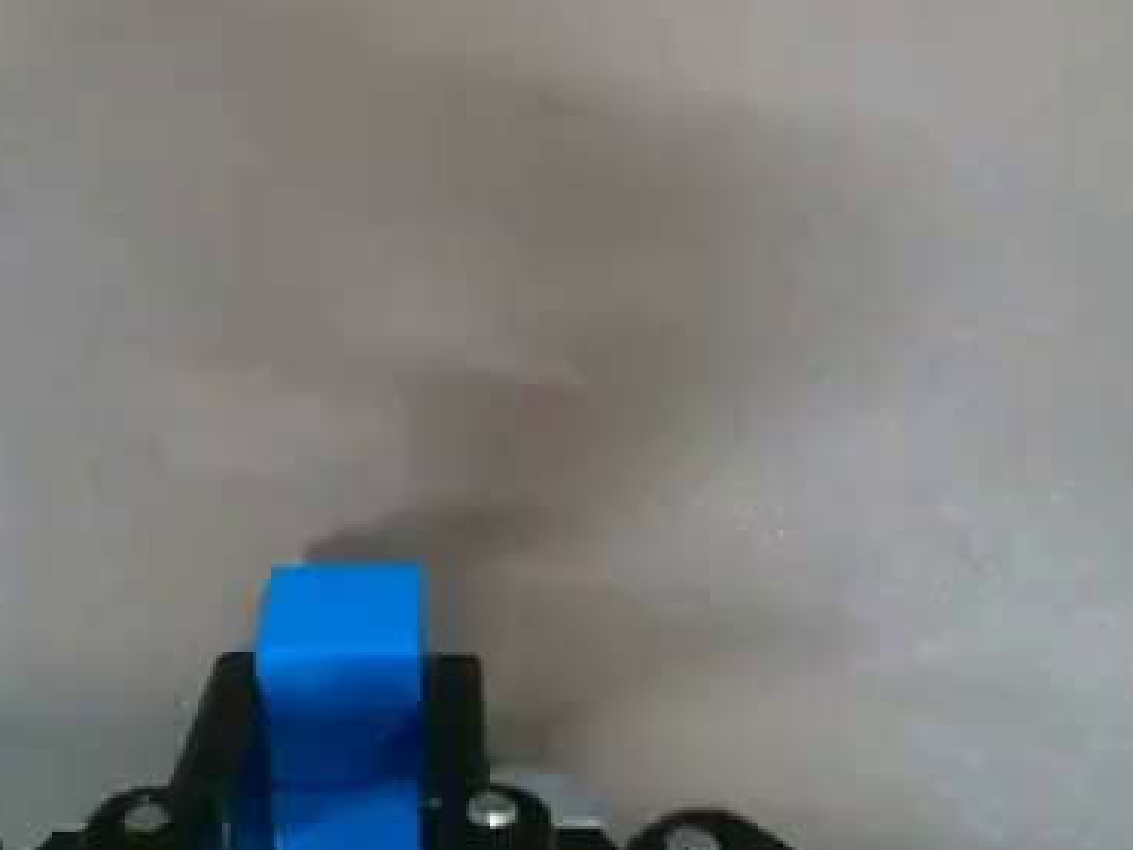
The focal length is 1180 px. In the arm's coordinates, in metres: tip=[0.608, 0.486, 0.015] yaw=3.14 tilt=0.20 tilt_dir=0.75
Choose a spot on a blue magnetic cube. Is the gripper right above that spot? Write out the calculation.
Blue magnetic cube: at (339, 644)
Where the gripper would land: (356, 704)
Gap right in the image: about 0.002 m
Gap up in the image: about 0.018 m
Image right, in the arm's axes = (cos(yaw), sin(yaw)) = (cos(3.14), sin(3.14)) = (-1.000, 0.002)
Image up, in the arm's axes = (-sin(yaw), cos(yaw)) = (-0.002, -1.000)
Move = gap right * image right + gap up * image up = 0.002 * (-1.000, 0.002) + 0.018 * (-0.002, -1.000) = (-0.002, -0.018) m
Goal = tip + move = (0.608, 0.486) + (-0.002, -0.018) = (0.606, 0.468) m
Distance to move = sqrt((-0.002)^2 + (-0.018)^2) = 0.018 m
Lined up (within 0.02 m)? 0.018 < 0.02, so yes
